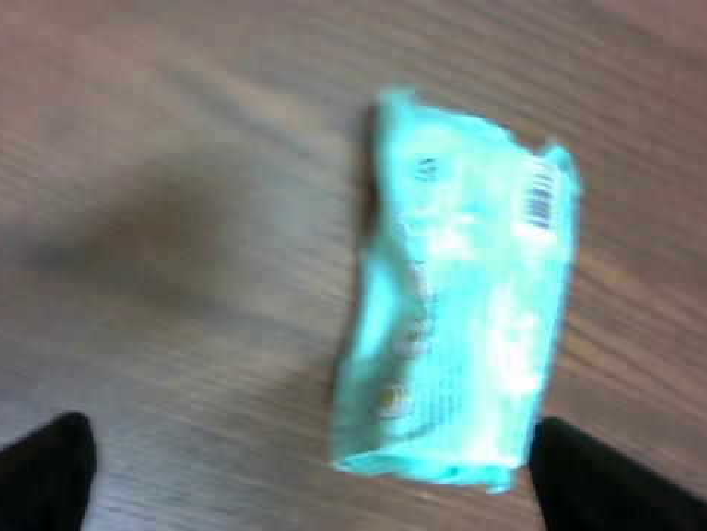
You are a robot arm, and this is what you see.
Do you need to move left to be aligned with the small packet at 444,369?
nope
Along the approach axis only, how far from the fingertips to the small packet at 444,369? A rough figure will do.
2 inches
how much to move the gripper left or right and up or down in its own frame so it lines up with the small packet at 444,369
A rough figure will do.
2 inches right, then 1 inch down
